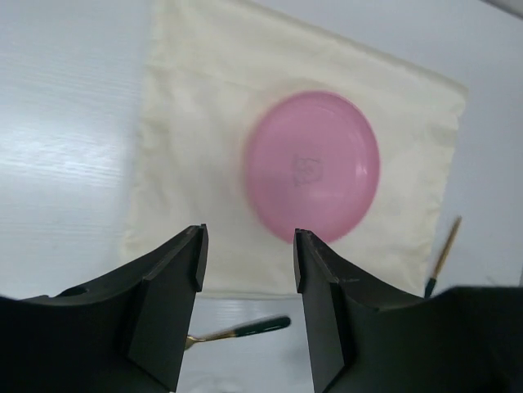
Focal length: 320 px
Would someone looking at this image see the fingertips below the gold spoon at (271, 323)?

No

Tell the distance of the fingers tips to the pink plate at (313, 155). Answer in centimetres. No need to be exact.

30 centimetres

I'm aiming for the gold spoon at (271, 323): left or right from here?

Right

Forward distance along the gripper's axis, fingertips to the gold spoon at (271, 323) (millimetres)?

68 millimetres

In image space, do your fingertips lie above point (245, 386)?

Yes

